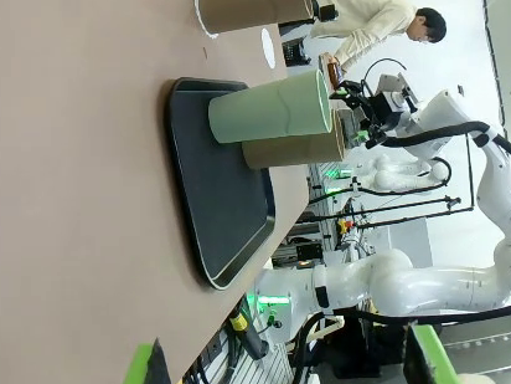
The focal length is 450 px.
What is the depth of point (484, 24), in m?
3.236
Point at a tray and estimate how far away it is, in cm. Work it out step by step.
Pixel: (227, 239)
Endpoints: (200, 80), (242, 269)
Span in the image = sqrt((242 - 200)^2 + (269 - 80)^2) = 194 px
Actual span ≈ 26.9 cm
Depth = focal length * actual span / span in the image = 450 * 26.9 / 194 = 62.4 cm
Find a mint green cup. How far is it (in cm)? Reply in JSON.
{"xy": [268, 113], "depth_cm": 56.3}
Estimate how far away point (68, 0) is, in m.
0.328
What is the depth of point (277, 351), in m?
1.173
